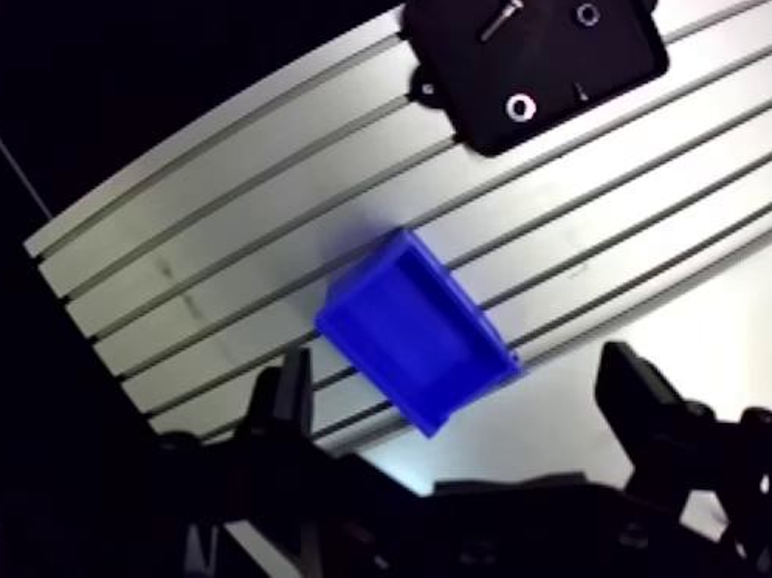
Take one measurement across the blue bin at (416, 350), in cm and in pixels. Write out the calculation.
True size ≈ 10.8 cm
Edges: (367, 378), (465, 293)
Size in pixels = sqrt((465 - 367)^2 + (378 - 293)^2) = 130 px
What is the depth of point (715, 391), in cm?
55.7
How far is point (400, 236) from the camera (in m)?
0.49
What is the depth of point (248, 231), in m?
0.53
